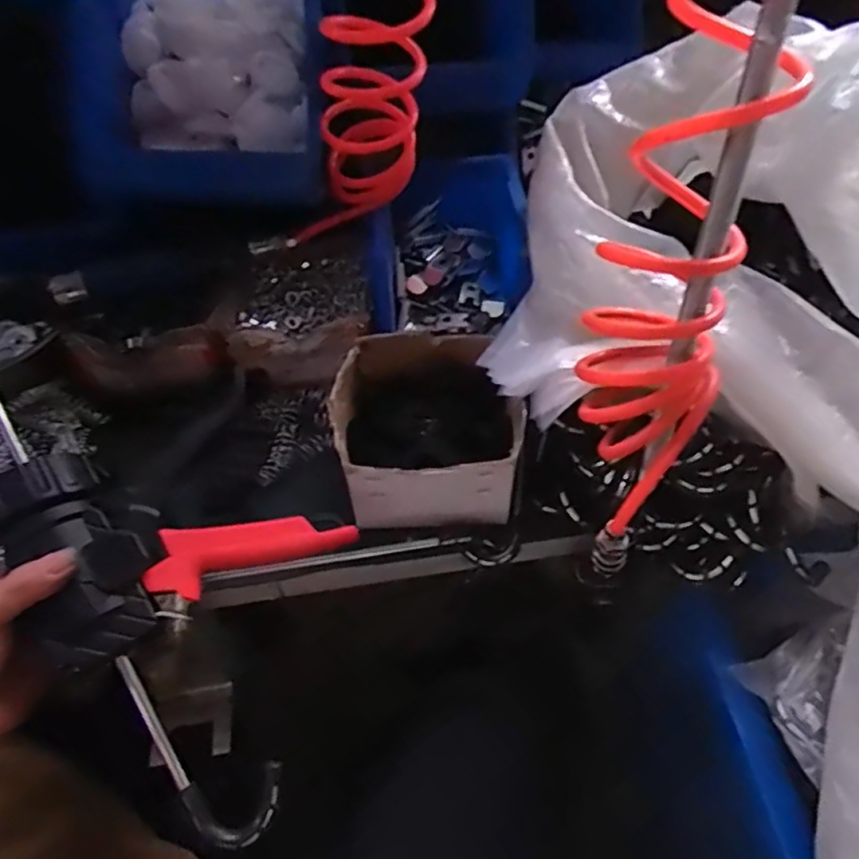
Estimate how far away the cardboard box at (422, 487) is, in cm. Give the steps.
Opposite edges: (328, 418), (525, 418)
True span ≈ 15.9 cm
Span in the image = 525 − 328 = 197 px
Focal length ≈ 640 px
Depth = focal length × true span ÷ span in the image = 640 × 15.9 ÷ 197 = 51.7 cm
